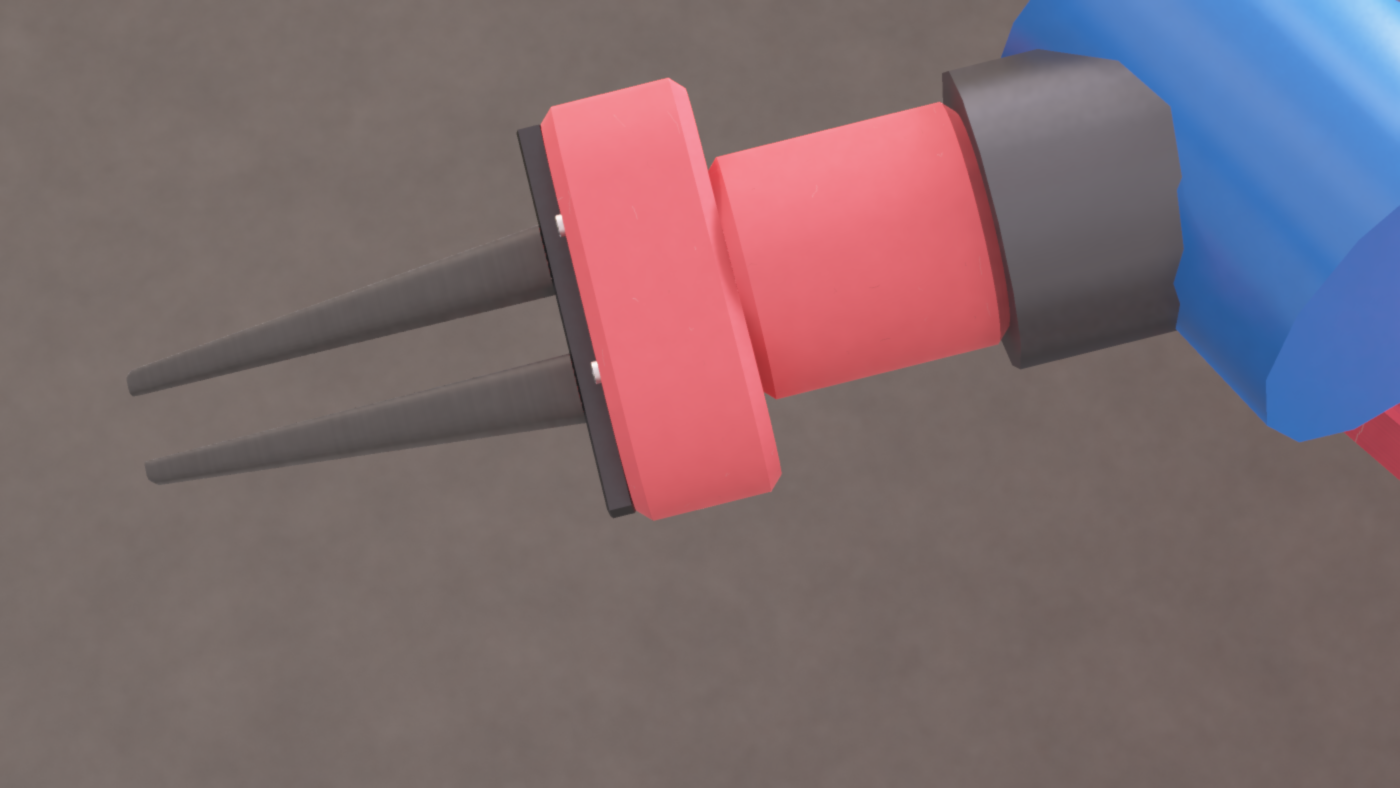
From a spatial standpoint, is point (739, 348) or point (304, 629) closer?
point (739, 348)

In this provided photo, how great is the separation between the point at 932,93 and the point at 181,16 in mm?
543

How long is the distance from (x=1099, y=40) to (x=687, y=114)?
0.092 m

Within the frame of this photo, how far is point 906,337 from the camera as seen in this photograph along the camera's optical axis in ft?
2.272

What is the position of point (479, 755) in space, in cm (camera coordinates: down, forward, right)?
(22.0, 191.3, -13.4)

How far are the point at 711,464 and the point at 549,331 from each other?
142.5 cm

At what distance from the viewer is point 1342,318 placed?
2.203ft

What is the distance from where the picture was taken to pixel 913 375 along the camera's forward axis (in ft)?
6.842

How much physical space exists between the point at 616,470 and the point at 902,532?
132.5cm

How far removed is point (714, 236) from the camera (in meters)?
0.686

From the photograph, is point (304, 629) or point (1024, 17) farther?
point (304, 629)

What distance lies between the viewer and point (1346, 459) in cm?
204.9

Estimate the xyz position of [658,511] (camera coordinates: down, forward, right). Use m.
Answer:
(0.026, 0.696, -0.009)

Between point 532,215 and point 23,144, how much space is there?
362 mm

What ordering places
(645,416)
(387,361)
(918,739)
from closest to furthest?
(645,416) → (918,739) → (387,361)

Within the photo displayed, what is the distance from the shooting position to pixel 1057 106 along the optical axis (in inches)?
26.85

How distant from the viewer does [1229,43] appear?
674 millimetres

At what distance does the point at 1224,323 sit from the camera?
0.676 meters

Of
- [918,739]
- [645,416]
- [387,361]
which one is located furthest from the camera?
[387,361]

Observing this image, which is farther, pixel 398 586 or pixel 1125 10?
pixel 398 586

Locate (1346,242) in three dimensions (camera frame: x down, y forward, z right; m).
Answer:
(-0.031, 0.650, 0.133)

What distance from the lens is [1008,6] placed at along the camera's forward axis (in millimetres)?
2283
